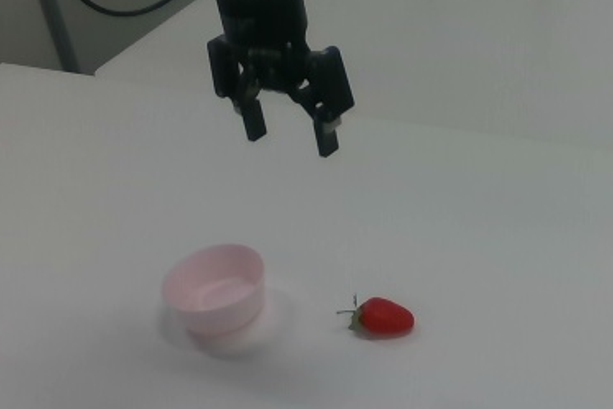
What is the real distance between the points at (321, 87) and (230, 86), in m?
0.130
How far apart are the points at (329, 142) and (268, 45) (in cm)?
10.5
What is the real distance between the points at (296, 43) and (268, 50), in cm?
3.0
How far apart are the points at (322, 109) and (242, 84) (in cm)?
8.8
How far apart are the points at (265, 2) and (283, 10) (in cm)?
1.8
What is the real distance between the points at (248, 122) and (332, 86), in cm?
12.6
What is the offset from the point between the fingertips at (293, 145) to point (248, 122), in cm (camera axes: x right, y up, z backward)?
-4.3, 2.2, -0.9
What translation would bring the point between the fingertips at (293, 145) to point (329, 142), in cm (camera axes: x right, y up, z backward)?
3.7, 0.2, 4.4
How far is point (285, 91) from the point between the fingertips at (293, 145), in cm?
7.4
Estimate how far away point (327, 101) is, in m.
0.870
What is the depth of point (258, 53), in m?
0.897
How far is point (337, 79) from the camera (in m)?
0.873
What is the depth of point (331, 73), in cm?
86.9
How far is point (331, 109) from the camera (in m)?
0.873
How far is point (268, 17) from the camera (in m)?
0.849
